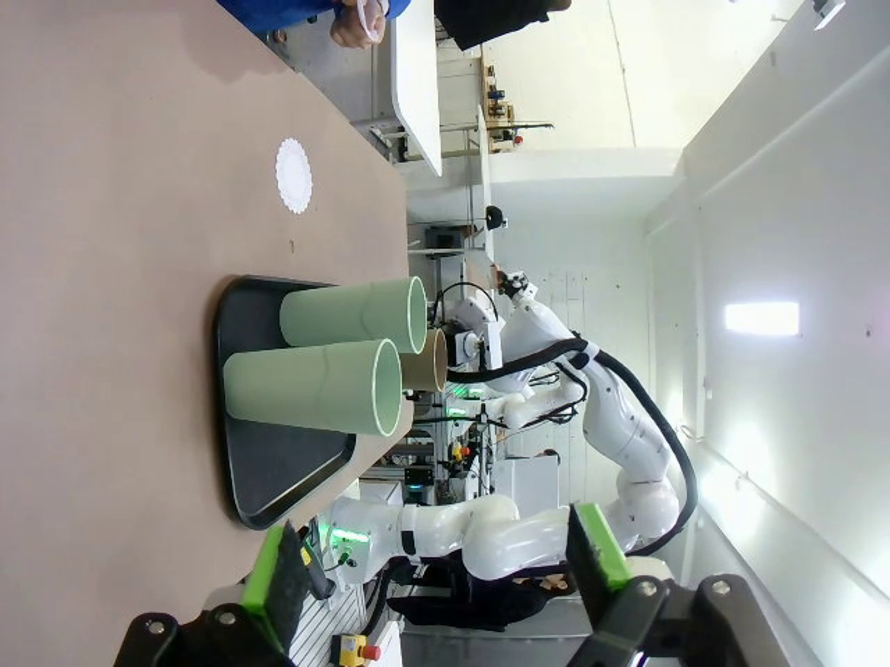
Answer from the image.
[request] Quick check: width of the mint cup located at column 344, row 385 (millimeters)? Reply in plain English.
[reply] I'd say 70 mm.
[request] How far does the mint cup located at column 344, row 385 extend at its longest (millimeters)? Reply in plain English.
[reply] My estimate is 169 mm.
